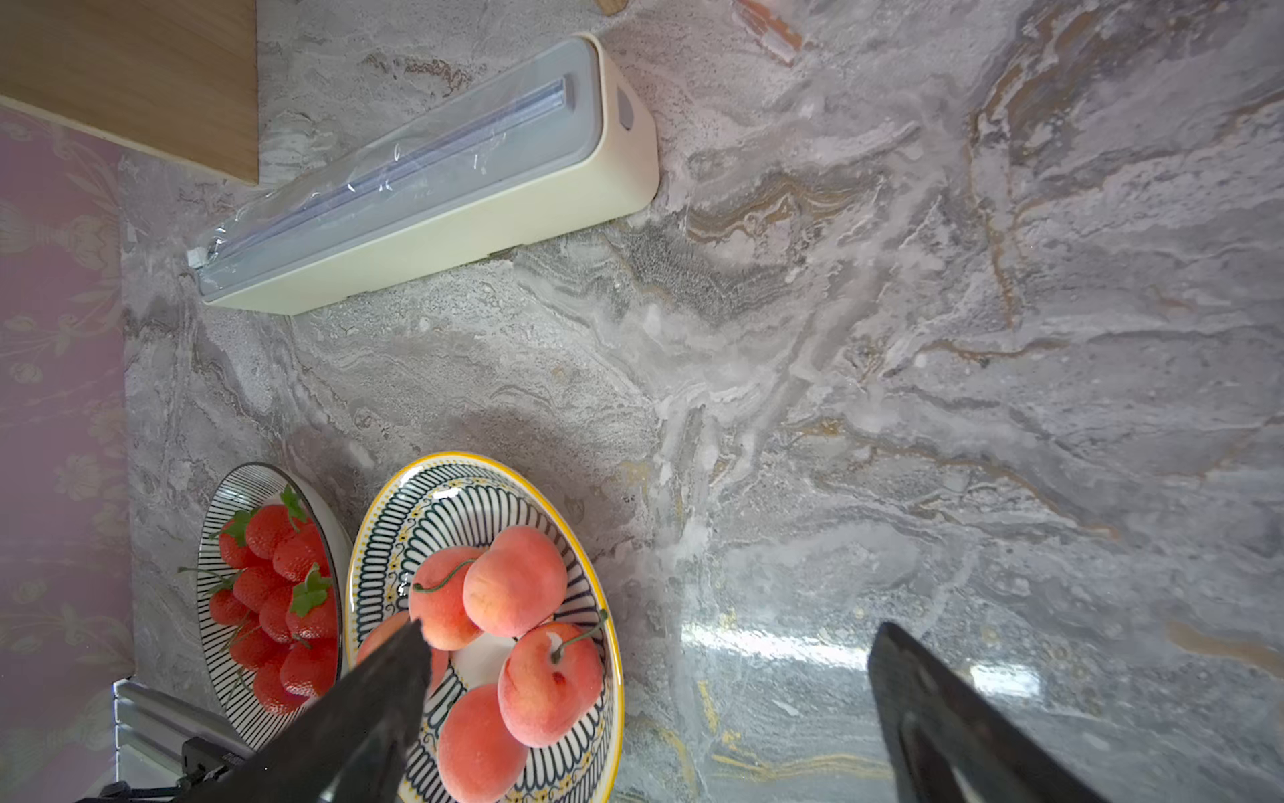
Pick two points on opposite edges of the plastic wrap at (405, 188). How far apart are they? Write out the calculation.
Actual size ~ 4.8 cm
Endpoints: (380, 138), (422, 220)
Size in pixels = sqrt((422 - 380)**2 + (220 - 138)**2) = 92 px
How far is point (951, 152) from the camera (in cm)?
18.1
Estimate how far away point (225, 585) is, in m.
0.377
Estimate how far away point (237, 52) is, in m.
0.404
